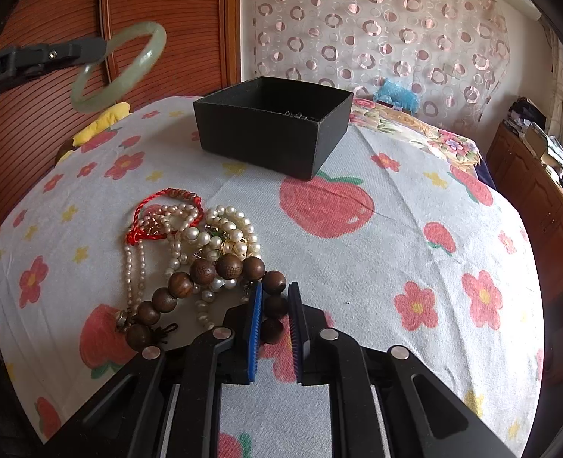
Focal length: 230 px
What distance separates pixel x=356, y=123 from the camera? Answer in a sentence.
Seen from the camera, pixel x=356, y=123 lies at a depth of 95.7 cm.
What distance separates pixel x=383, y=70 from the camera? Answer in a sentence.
Seen from the camera, pixel x=383, y=70 lies at a depth of 142.9 cm.
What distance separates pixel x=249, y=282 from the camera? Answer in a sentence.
Seen from the camera, pixel x=249, y=282 lies at a depth of 12.2 cm.
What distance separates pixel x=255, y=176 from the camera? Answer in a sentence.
Seen from the camera, pixel x=255, y=176 lies at a depth of 19.8 cm.
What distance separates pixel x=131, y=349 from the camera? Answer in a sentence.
Seen from the camera, pixel x=131, y=349 lies at a depth of 9.8 cm.
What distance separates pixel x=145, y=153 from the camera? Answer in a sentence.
Seen from the camera, pixel x=145, y=153 lies at a depth of 23.0 cm.
